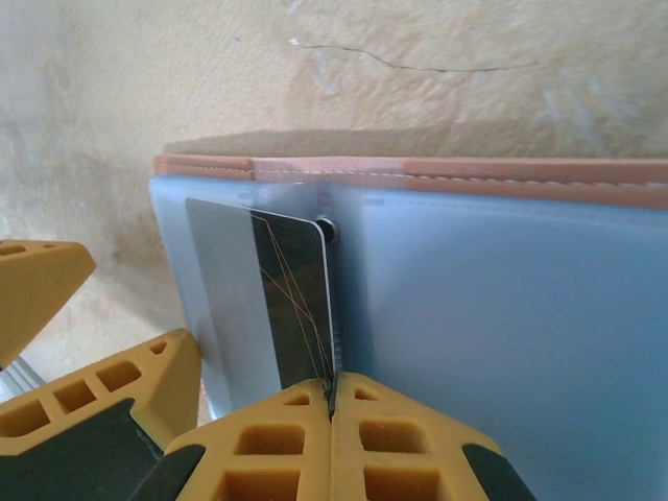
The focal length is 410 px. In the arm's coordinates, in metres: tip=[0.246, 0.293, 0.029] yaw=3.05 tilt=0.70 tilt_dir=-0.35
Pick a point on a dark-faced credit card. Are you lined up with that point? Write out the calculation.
Dark-faced credit card: at (277, 303)
Spot straight below the gripper: (365, 371)
Offset right in the picture ~ -0.023 m
Offset up in the picture ~ 0.014 m
Picture right, in the arm's axes = (cos(yaw), sin(yaw)) = (cos(3.05), sin(3.05)) = (-0.996, 0.091)
Picture up, in the arm's axes = (-sin(yaw), cos(yaw)) = (-0.091, -0.996)
Move = offset right * picture right + offset up * picture up = -0.023 * (-0.996, 0.091) + 0.014 * (-0.091, -0.996) = (0.022, -0.016) m
Target = tip + move = (0.246, 0.293) + (0.022, -0.016) = (0.268, 0.277) m
Distance to move = sqrt(0.022**2 + (-0.016)**2) = 0.027 m
Lined up (within 0.02 m)? 0.027 >= 0.02, so no
